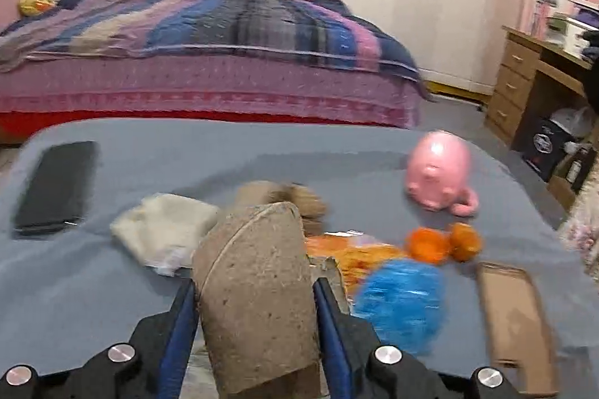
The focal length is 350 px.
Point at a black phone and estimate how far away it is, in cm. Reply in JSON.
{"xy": [55, 187], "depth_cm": 34.4}
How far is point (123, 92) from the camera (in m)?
1.208
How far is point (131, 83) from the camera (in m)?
1.188
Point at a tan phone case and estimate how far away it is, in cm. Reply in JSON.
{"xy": [517, 335], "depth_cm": 22.8}
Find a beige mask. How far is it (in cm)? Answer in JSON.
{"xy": [168, 233], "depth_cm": 28.7}
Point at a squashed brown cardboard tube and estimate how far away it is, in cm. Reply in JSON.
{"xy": [256, 301], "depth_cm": 9.9}
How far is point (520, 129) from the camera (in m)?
1.692
